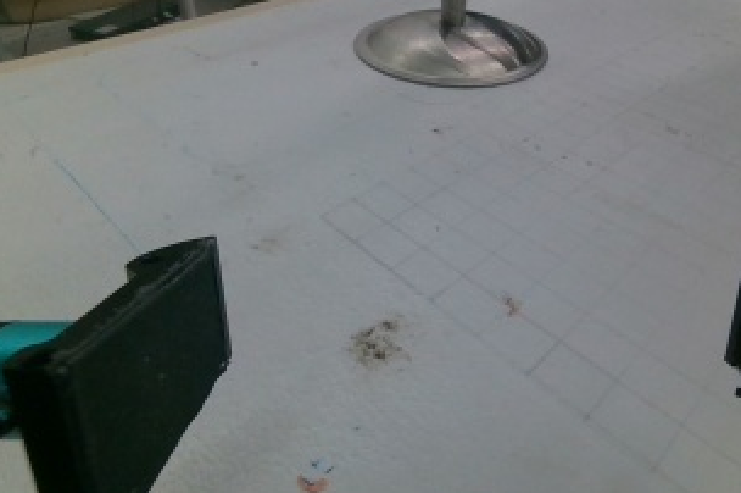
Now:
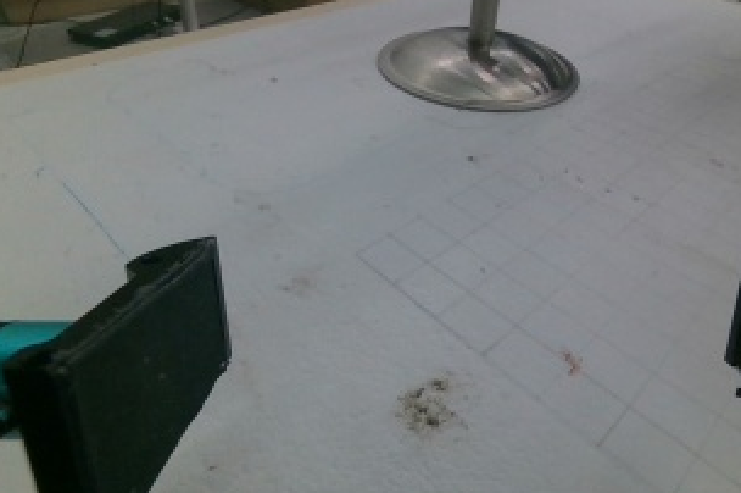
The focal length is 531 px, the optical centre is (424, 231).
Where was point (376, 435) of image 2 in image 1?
[328, 366]
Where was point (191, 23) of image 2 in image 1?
[189, 16]
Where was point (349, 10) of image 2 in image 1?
out of view
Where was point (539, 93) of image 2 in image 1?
[508, 70]
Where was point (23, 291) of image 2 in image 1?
[18, 253]
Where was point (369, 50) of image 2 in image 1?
[347, 33]
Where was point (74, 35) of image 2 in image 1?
[76, 32]
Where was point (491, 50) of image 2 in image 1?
[462, 30]
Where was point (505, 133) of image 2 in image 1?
[471, 107]
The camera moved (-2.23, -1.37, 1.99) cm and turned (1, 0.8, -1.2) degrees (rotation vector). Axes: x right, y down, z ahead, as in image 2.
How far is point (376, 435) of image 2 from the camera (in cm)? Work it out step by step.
Same point in image 1: (328, 366)
Lens distortion: small
Without the rotation = (328, 366) rotated by (-1, -0.8, 1.2) degrees = (317, 374)
Parallax in y = 374 - 435 = -61 px
Pixels from centre = 374 - 231 = 143 px
Depth = (focal length * move down - pixels from centre * move ahead) / parallax = (531 * (-1.37) - 143 * 1.99) / (-61) = (-727.47 - 284.57) / (-61) = -1012.04 / (-61) = 16.6 cm
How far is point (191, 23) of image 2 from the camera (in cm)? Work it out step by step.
Same point in image 1: (189, 16)
Lens distortion: small
Without the rotation = (189, 16) rotated by (-1, -0.8, 1.2) degrees = (186, 20)
Parallax in x = 186 - 191 = -5 px, too small to triangulate
Estimated depth: about 180.7 cm
